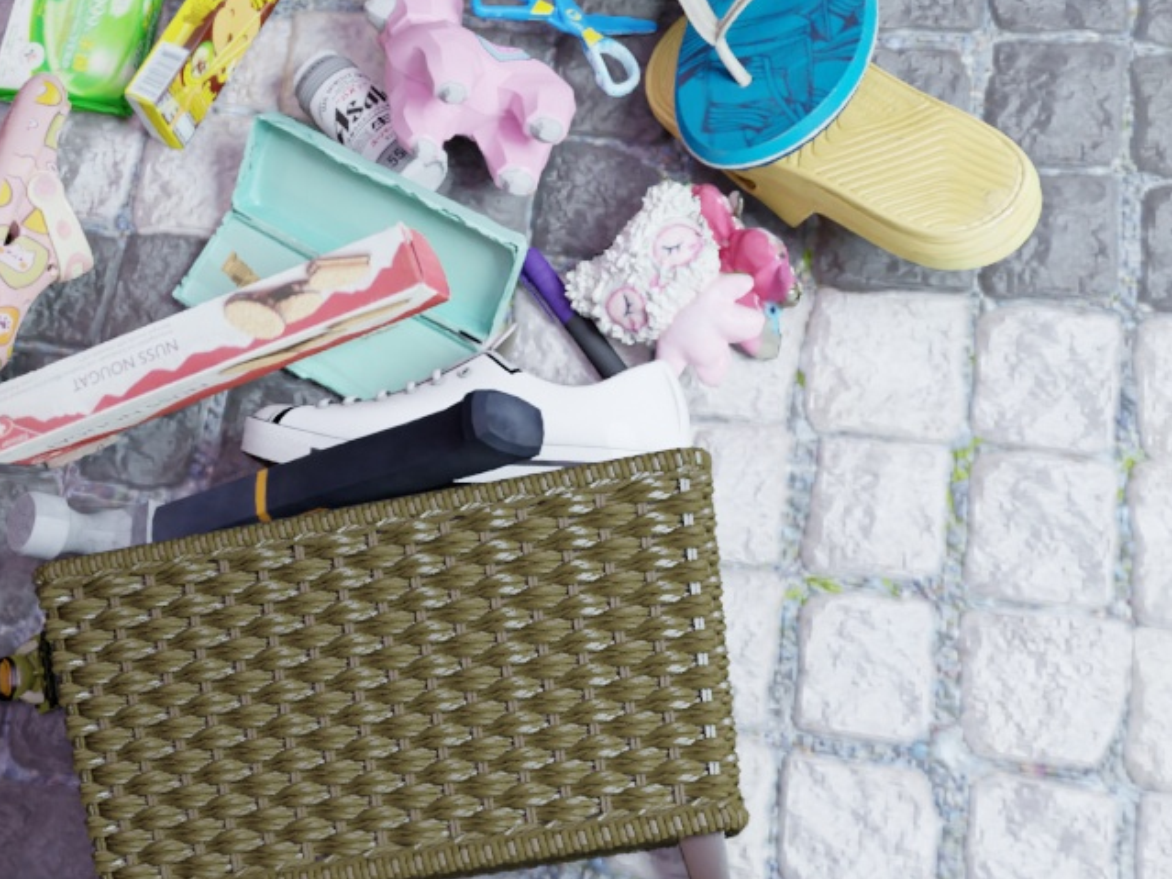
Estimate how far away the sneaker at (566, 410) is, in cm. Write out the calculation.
Edge pixels: (245, 453), (680, 379)
Real size across the view ≈ 23.9 cm
Size in pixels = √((680 − 245)² + (453 − 379)²) = 441 px
Focal length ≈ 1680 px
Depth = focal length × real size ÷ size in pixels = 1680 × 23.9 ÷ 441 = 91.0 cm
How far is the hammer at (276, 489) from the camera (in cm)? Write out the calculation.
Edge pixels: (11, 543), (543, 421)
Real size across the view ≈ 27.2 cm
Size in pixels = √((543 − 11)² + (543 − 421)²) = 546 px
Depth = focal length × real size ÷ size in pixels = 1680 × 27.2 ÷ 546 = 83.7 cm
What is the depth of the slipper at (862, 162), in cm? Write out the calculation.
Edge pixels: (645, 87), (1041, 209)
Real size across the view ≈ 23.1 cm
Size in pixels = √((1041 − 645)² + (209 − 87)²) = 414 px
Depth = focal length × real size ÷ size in pixels = 1680 × 23.1 ÷ 414 = 93.7 cm
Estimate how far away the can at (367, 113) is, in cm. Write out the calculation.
Edge pixels: (307, 61), (438, 190)
Real size across the view ≈ 11.2 cm
Size in pixels = √((438 − 307)² + (190 − 61)²) = 184 px
Depth = focal length × real size ÷ size in pixels = 1680 × 11.2 ÷ 184 = 102.3 cm
